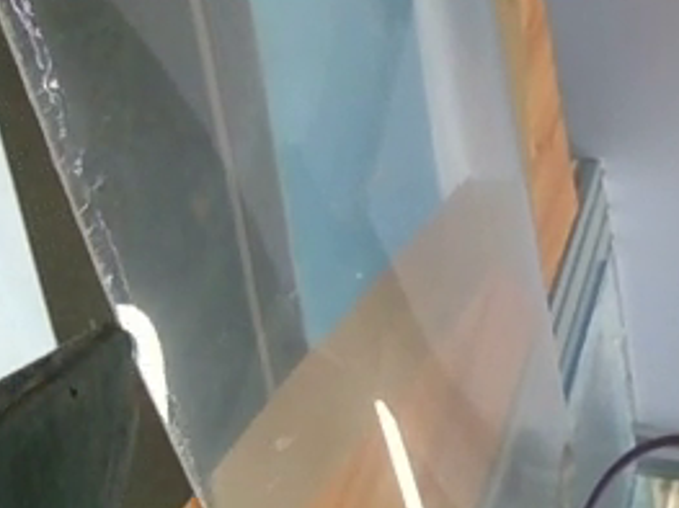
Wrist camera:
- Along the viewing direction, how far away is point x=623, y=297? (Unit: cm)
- about 82.4 cm
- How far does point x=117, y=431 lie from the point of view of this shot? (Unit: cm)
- about 14.4 cm
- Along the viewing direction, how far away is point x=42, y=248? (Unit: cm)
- about 25.0 cm
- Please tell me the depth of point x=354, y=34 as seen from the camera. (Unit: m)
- about 0.377 m
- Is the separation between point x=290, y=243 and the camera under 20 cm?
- no
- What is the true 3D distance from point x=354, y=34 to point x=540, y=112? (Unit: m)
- about 0.242 m
